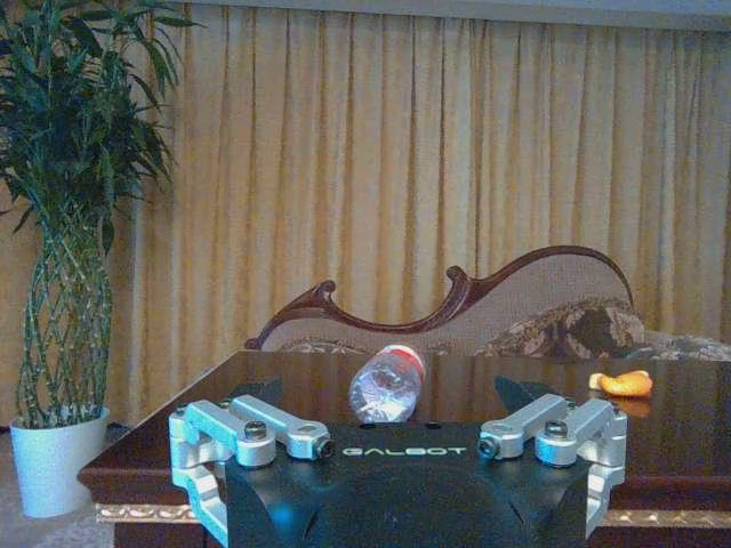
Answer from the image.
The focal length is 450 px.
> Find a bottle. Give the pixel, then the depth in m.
(x=387, y=385), 0.42 m
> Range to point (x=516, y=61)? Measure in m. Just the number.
2.54
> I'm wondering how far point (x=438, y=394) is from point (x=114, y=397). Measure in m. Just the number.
2.45
